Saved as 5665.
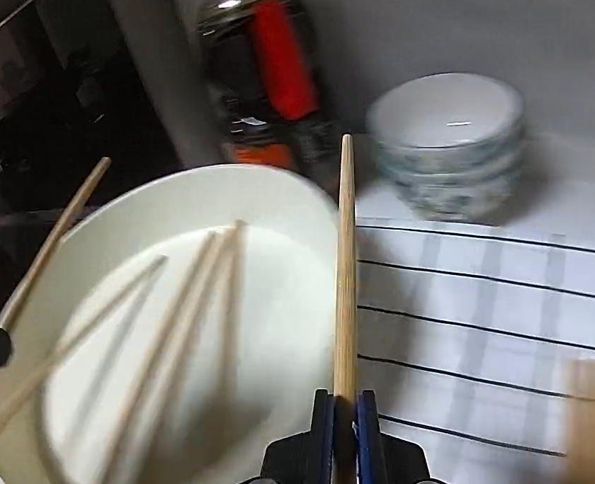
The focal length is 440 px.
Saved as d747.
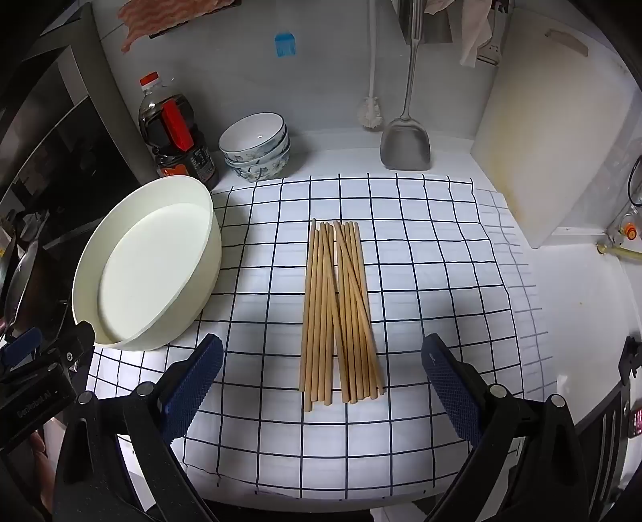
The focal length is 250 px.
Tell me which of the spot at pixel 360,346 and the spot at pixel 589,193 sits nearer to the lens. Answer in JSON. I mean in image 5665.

{"result": "spot at pixel 360,346"}

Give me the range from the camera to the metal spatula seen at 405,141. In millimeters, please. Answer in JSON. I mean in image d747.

{"result_mm": 352}

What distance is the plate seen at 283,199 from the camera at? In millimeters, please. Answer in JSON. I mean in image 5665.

{"result_mm": 325}

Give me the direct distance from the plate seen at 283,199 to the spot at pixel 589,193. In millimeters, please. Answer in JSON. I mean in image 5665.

{"result_mm": 278}

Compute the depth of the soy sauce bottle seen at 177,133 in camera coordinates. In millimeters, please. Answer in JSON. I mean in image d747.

{"result_mm": 294}

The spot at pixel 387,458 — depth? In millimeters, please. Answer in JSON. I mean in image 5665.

{"result_mm": 85}

